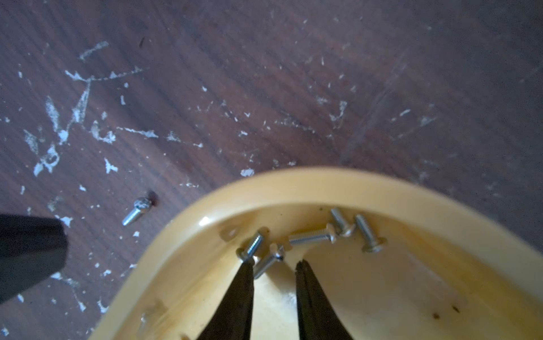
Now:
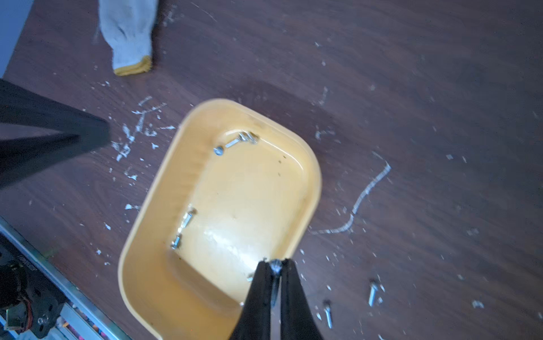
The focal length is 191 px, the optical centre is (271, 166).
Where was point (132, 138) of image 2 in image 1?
[64, 134]
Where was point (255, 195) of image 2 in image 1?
out of view
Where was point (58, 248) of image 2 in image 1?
out of view
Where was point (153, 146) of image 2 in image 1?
[108, 167]
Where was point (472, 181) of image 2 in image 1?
out of view
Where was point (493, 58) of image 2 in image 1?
out of view
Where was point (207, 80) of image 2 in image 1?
[254, 25]
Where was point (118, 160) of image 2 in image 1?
[37, 174]
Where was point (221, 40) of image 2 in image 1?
out of view
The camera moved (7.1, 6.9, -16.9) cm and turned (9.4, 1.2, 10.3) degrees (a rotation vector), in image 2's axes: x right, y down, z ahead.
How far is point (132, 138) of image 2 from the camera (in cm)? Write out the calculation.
In image 1: (64, 134)
Lens distortion: small
Corrected for the turn = (64, 134) rotated by (-9.4, -1.2, -10.3) degrees = (55, 204)
Parallax in x = 55 - 132 = -77 px
Pixels from centre = 55 - 271 = -216 px
Depth = (focal length · move right - pixels from centre · move ahead) / parallax = (191 · 7.1 - (-216) · (-16.9)) / (-77) = (1356.1 - 3650.4) / (-77) = -2294.3 / (-77) = 29.8 cm
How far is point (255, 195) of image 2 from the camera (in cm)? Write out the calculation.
In image 1: out of view, so can't triangulate
Estimated depth ≈ 25.4 cm
